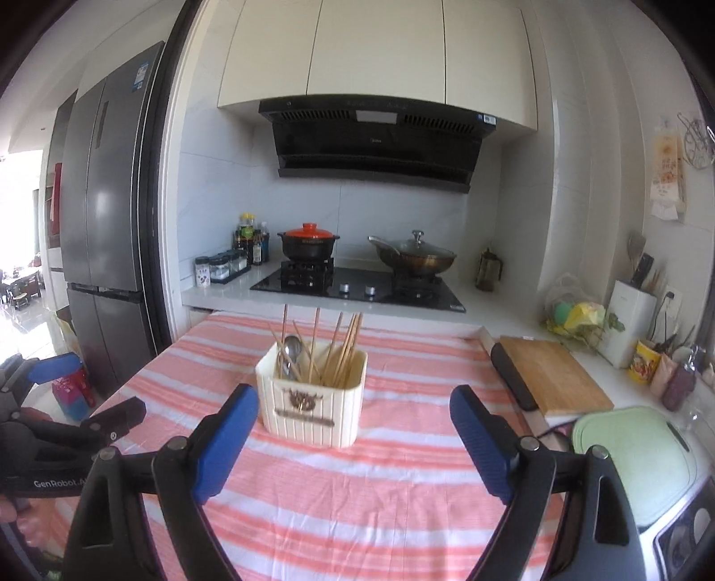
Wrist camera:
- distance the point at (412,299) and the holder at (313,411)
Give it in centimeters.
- 66.2 centimeters
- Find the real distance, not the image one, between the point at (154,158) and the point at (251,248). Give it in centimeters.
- 66.8 centimeters
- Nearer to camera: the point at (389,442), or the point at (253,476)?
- The point at (253,476)
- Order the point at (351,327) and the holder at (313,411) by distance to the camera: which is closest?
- The holder at (313,411)
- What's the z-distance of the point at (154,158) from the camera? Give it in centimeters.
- 61.6 centimeters
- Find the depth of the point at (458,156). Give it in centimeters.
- 97.6 centimeters
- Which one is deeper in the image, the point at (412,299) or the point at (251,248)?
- The point at (251,248)
